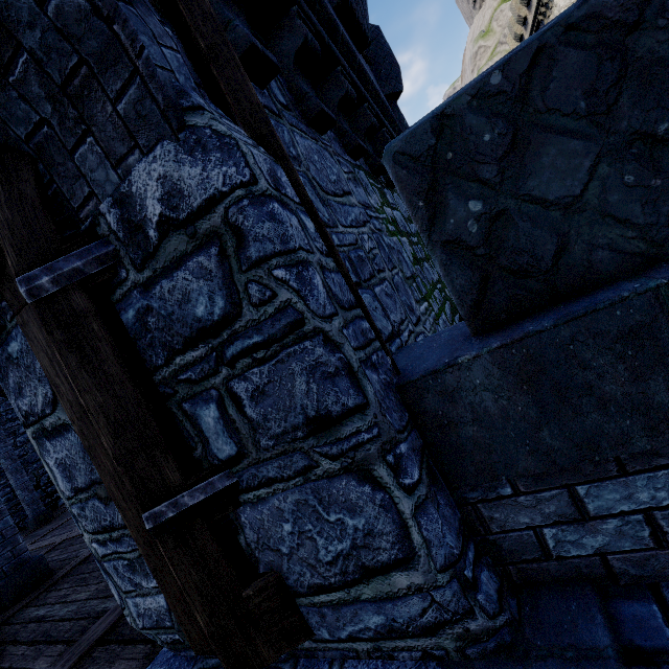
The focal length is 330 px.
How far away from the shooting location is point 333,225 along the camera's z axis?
7.83 ft

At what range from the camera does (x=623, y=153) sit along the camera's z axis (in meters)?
1.23

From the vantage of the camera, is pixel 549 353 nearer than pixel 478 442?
Yes

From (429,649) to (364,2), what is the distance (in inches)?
344

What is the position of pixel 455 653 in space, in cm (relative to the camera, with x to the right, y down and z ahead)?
(46, 123, 128)

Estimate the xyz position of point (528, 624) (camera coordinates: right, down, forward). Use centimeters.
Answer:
(74, 111, 128)

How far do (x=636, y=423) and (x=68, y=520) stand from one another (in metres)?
13.4

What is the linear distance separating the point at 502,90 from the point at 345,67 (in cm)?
328

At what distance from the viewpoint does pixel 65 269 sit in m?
1.48

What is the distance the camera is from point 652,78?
1.16 m

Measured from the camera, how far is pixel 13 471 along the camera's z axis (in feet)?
38.1

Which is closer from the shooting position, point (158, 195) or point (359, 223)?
point (158, 195)

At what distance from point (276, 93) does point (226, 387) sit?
93.8 inches

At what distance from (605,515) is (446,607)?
69 cm

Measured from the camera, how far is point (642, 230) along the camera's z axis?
1252 mm

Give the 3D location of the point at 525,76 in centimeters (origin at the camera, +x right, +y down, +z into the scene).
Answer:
(73, -99, 129)

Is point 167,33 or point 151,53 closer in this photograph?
point 151,53

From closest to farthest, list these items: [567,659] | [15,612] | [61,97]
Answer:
[567,659], [61,97], [15,612]

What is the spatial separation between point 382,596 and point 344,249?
1.94 metres

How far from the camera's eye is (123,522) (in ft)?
6.46

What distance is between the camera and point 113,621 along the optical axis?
9.48ft

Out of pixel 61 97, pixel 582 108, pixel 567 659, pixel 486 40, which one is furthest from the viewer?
pixel 486 40

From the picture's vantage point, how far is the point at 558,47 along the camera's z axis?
1.23m
